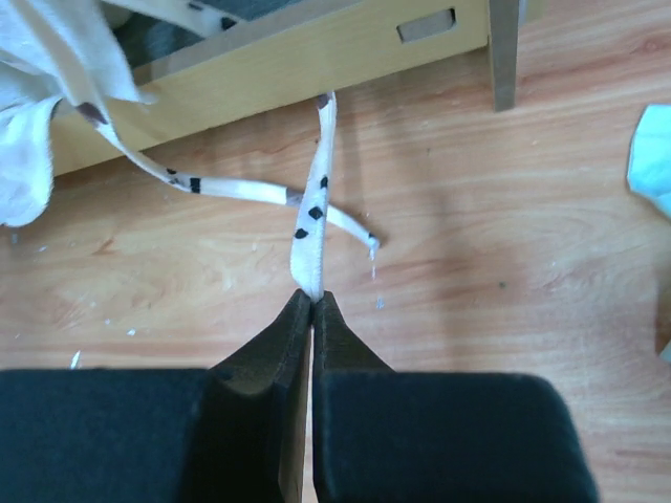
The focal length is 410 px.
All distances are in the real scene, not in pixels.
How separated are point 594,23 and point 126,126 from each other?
24.1 centimetres

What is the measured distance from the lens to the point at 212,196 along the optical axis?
279 millimetres

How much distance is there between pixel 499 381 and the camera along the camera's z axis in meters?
0.033

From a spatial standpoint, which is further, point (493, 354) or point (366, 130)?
point (366, 130)

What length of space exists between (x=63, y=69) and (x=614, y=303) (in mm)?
250

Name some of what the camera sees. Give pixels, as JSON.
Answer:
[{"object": "ribbon tie", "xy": [315, 199]}]

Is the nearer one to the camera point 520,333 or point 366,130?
point 520,333

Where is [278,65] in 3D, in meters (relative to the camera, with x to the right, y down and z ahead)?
(-0.022, -0.076, 0.168)

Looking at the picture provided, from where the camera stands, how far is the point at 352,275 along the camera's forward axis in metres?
0.236

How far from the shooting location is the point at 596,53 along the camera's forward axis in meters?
0.198

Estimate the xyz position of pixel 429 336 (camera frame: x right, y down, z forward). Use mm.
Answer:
(52, 47, 217)

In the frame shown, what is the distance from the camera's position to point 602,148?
0.194m

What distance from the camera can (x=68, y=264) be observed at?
0.328 m

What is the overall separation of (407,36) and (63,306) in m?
0.326

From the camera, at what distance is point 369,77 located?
0.184 meters

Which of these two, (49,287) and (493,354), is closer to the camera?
(493,354)

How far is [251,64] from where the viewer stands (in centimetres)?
16.5

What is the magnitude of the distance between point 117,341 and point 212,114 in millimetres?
196
